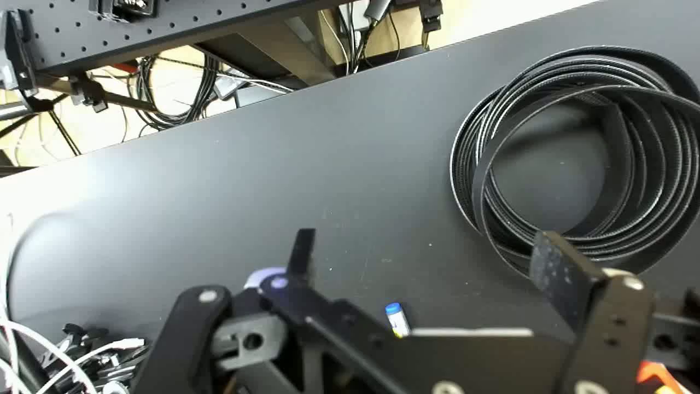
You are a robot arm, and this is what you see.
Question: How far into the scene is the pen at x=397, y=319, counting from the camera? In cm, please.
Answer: Somewhere near 45.6 cm.

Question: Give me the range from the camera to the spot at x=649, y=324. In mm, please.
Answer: I'd estimate 92 mm.

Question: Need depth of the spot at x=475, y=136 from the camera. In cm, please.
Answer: Maybe 41.8 cm.

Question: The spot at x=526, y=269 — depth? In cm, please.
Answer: Roughly 41.3 cm.

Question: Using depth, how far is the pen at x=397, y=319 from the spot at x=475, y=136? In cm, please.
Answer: Looks like 21.9 cm.

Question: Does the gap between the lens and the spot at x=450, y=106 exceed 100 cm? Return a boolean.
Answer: False

